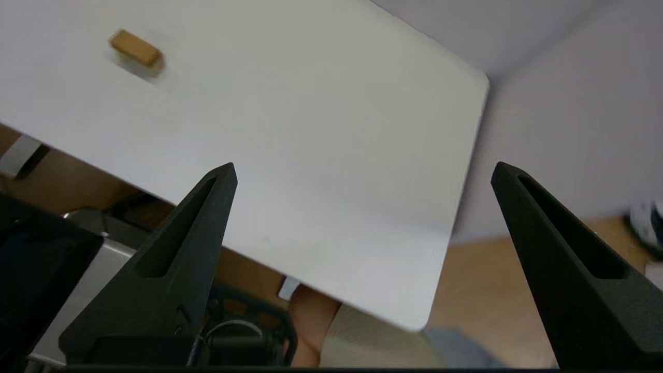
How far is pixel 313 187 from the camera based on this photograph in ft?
1.854

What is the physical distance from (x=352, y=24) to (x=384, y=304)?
559mm

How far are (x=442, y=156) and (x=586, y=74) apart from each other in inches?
10.21

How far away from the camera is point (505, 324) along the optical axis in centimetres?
77.4

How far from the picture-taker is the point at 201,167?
1.697 feet

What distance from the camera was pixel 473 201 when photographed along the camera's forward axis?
636 millimetres

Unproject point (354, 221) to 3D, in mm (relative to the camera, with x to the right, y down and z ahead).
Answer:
(37, 57, 569)

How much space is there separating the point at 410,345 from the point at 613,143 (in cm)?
50.8

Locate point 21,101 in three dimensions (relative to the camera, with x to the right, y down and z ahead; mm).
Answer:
(-437, -122, 468)

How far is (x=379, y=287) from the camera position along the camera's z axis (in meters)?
0.548

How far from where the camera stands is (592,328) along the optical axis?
7.3cm

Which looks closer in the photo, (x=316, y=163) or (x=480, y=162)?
(x=316, y=163)

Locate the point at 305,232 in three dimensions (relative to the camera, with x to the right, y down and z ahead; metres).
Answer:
(-0.043, 0.072, 0.538)

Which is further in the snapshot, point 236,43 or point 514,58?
point 514,58

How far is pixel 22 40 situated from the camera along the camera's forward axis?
19.37 inches

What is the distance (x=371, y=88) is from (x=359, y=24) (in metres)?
0.155

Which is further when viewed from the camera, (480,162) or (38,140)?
(480,162)

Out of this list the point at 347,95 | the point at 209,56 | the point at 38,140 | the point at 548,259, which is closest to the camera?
the point at 548,259

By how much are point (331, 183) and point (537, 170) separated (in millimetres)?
333

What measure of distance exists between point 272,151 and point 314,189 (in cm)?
9.5

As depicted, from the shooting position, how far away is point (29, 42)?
494mm

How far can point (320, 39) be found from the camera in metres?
0.663

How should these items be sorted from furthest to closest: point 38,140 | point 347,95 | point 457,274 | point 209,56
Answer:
point 457,274
point 347,95
point 209,56
point 38,140
